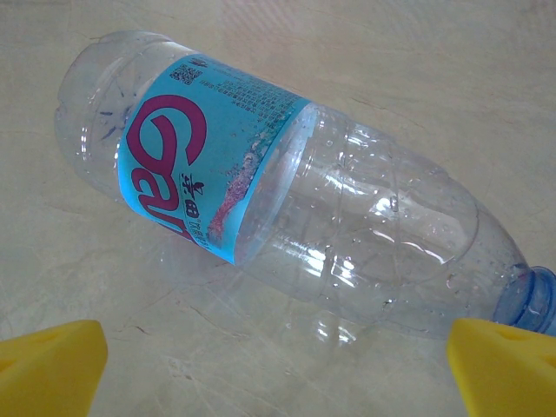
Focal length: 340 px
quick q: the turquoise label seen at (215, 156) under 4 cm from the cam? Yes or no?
No
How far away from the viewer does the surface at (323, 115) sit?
11.8 cm
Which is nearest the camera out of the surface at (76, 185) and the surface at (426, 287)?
The surface at (426, 287)
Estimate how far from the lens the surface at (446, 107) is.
23.1 cm
